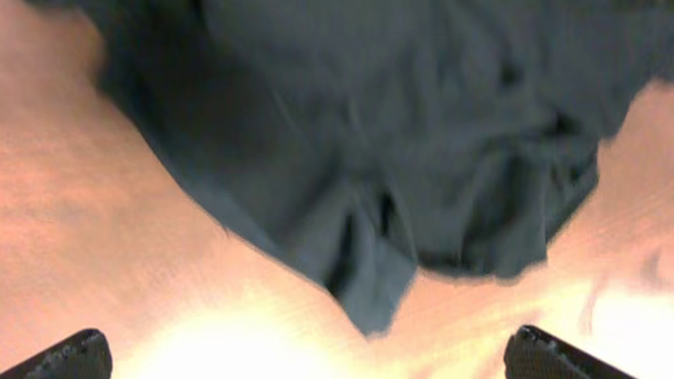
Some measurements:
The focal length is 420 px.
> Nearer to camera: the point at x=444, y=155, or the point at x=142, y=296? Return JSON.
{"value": "point at x=142, y=296"}
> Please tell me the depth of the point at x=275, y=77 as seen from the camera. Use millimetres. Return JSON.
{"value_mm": 308}
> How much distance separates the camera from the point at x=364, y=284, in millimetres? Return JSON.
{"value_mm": 308}
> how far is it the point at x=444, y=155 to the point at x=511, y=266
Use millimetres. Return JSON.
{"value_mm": 109}
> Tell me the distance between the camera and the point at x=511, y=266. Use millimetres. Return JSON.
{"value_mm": 358}
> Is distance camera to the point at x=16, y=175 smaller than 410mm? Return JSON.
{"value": true}
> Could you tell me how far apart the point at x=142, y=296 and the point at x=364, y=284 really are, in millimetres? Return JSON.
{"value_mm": 151}
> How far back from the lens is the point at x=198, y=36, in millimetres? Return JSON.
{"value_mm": 292}
